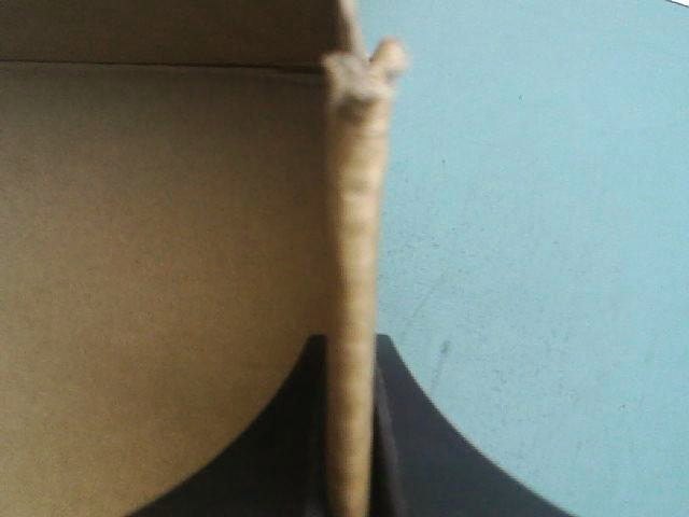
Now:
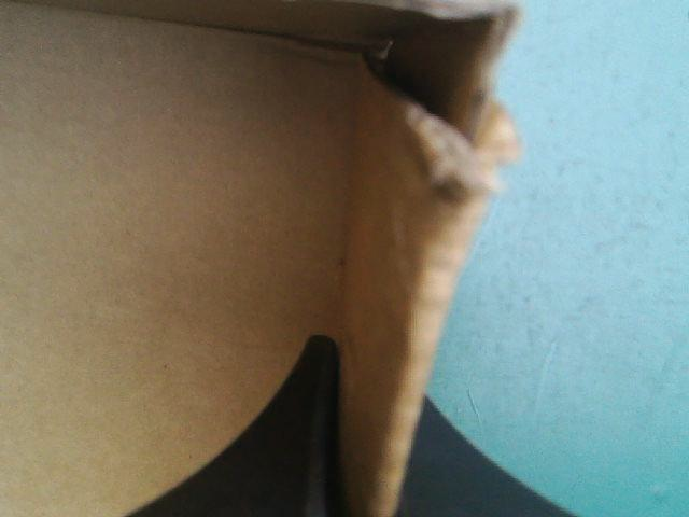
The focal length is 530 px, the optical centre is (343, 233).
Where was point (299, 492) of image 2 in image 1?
on the gripper
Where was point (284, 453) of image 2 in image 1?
on the gripper
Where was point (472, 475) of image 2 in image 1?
on the gripper
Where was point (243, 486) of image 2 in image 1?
on the gripper
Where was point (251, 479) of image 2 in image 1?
on the gripper
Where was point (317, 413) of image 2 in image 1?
on the gripper
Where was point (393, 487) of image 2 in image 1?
on the gripper
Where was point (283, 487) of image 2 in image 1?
on the gripper
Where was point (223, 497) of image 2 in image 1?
on the gripper
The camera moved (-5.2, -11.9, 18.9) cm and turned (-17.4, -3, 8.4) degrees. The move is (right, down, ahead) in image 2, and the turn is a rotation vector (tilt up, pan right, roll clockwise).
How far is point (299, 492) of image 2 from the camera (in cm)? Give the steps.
In image 1: it moves with the camera, so can't triangulate
Depth by eye ≈ 6.4 cm
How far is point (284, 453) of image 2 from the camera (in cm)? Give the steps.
In image 1: it moves with the camera, so can't triangulate
Depth by eye ≈ 7.4 cm
